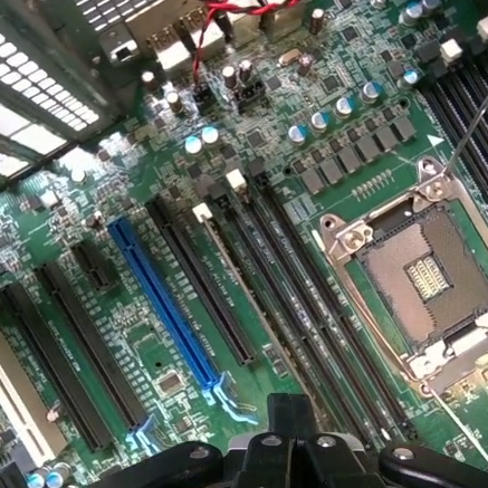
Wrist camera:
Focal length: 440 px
1. open gripper how much for the empty CPU socket near (424, 278)? Roughly is fine. Say it as you would aloud.
Two inches.
2. How far away does the empty CPU socket near (424, 278) sit from the point where this was shot? Roughly is fine. Say it as you would aloud.
Nine inches.
